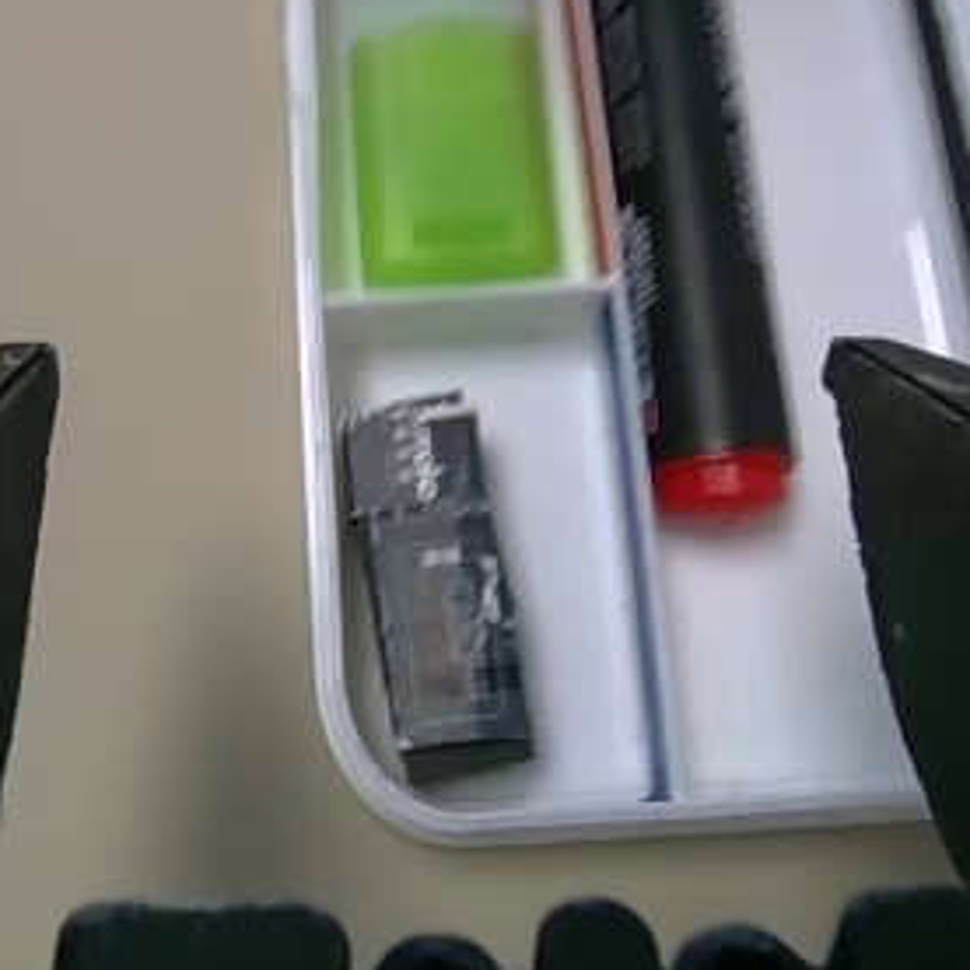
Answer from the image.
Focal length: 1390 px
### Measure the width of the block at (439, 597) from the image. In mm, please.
15 mm.

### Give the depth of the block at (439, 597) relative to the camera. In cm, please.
15.4 cm.

